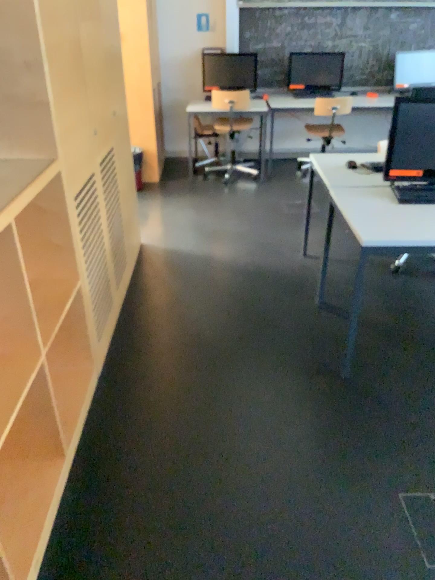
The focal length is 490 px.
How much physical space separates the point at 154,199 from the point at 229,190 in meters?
0.78

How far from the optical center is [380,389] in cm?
229

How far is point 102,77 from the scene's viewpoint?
104 inches

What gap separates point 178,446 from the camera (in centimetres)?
200

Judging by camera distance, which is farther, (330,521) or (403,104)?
(403,104)

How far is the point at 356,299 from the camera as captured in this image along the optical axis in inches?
86.3

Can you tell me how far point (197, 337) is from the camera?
269 centimetres

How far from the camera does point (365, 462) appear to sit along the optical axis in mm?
1923

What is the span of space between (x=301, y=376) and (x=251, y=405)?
0.33 metres

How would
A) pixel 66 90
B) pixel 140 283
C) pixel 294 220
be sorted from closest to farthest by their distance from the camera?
pixel 66 90
pixel 140 283
pixel 294 220

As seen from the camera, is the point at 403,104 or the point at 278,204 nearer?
the point at 403,104

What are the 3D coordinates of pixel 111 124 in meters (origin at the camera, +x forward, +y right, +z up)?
(2.94, -0.63, 0.96)

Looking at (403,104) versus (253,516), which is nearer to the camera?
(253,516)

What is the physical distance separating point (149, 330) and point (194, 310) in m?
0.33

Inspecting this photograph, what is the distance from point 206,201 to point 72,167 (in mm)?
2664

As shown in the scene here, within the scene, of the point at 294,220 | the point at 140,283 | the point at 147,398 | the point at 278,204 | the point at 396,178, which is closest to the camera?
the point at 147,398

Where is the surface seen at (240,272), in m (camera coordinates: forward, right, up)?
(3.38, 0.16, 0.08)

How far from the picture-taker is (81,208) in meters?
2.16

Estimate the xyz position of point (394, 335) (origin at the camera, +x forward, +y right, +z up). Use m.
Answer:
(2.68, 0.97, -0.28)

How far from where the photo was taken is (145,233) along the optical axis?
3.99 m

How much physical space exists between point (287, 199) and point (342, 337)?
2.31 m

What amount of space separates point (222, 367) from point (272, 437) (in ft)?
1.69

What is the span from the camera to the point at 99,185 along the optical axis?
259 centimetres
